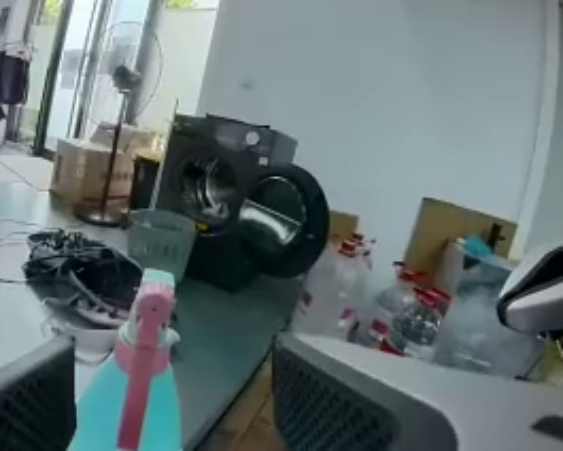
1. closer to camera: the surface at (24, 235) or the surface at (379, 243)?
The surface at (24, 235) is closest.
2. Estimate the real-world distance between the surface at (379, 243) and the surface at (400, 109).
Around 3.0 ft, point to point.
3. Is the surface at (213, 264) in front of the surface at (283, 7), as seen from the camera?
yes
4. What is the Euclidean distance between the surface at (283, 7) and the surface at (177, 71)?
About 4.2 ft apart.
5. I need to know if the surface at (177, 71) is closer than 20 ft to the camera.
yes
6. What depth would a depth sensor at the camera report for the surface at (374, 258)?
7.7 ft, roughly.
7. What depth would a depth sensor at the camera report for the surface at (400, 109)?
The depth is 7.1 ft.
